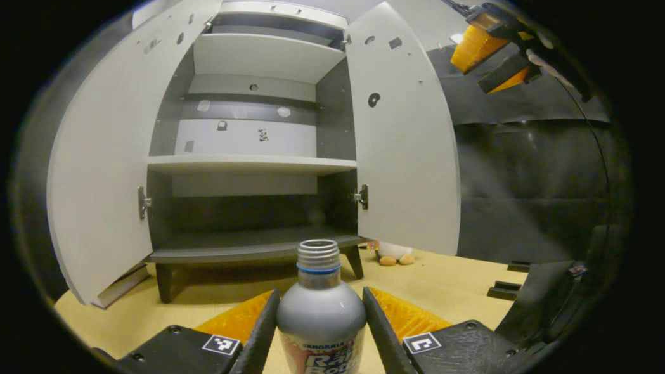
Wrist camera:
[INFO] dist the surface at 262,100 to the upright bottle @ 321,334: 29 inches
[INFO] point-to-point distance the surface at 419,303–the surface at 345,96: 25 inches
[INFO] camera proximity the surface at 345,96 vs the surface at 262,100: The surface at 345,96
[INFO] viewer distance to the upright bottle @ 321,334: 3 inches
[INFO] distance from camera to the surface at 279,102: 26 inches
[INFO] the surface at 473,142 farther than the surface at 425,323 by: 30 inches
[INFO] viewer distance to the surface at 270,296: 5 inches
